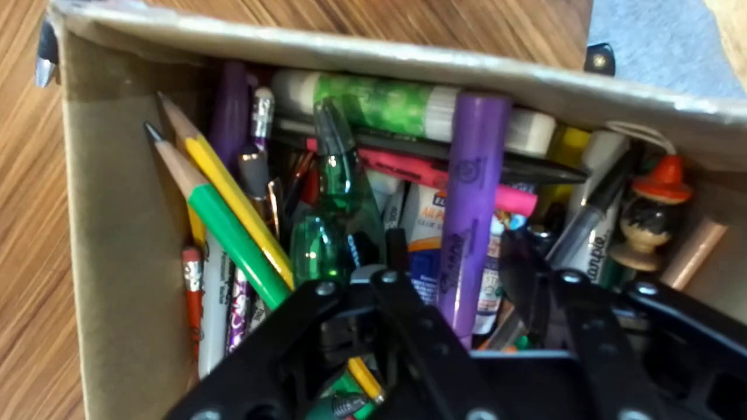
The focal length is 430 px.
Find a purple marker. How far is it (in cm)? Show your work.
Pixel: (479, 151)
Edge pixels: (444, 216), (491, 224)
Apparent size = sqrt((491 - 444)^2 + (224 - 216)^2) = 48 px
Physical size ≈ 1.7 cm
Distance = focal length * physical size / apparent size = 430 * 1.7 / 48 = 15.2 cm
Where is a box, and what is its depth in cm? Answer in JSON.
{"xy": [116, 280], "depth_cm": 13.3}
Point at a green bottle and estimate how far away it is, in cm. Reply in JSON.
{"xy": [338, 239], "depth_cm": 15.1}
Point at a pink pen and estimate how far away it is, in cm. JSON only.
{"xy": [403, 168], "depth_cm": 16.6}
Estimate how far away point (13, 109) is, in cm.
21.1
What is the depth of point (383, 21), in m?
0.19
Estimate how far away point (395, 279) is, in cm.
12.6
